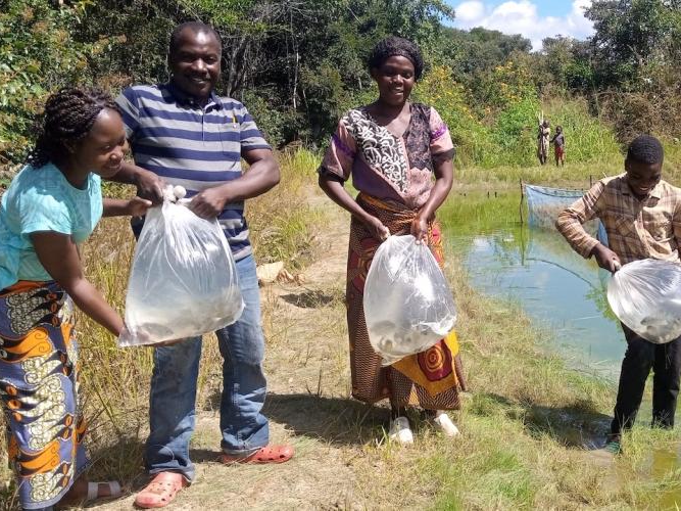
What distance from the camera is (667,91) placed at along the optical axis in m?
16.8

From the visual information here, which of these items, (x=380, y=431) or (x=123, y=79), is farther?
(x=123, y=79)

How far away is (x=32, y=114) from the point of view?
4.21 m

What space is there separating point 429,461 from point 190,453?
92 cm

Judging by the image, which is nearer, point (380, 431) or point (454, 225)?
point (380, 431)

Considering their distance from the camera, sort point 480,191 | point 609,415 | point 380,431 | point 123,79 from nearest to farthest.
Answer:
point 380,431 < point 609,415 < point 123,79 < point 480,191

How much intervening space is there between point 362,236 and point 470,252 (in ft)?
19.1

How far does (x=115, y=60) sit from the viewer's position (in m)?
10.3

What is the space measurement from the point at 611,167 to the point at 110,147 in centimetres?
1501

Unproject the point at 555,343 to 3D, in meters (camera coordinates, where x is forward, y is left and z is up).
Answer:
(4.68, -1.55, -0.63)

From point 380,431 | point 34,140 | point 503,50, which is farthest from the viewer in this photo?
point 503,50

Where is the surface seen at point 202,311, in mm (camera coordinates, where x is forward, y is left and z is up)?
(1856, 394, -159)

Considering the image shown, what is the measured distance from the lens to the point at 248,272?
2.23 metres

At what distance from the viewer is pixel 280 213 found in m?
6.86

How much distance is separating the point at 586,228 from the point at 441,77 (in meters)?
11.5

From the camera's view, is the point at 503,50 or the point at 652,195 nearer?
the point at 652,195

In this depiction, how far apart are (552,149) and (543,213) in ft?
28.4

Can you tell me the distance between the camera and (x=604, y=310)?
5.58 metres

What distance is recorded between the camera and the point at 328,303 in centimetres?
485

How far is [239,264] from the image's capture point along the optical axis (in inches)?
85.8

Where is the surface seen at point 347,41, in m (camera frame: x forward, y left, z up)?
(17.69, -0.19, 5.81)

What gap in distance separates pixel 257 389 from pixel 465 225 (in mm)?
8396

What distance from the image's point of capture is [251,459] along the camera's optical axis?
2.42 metres
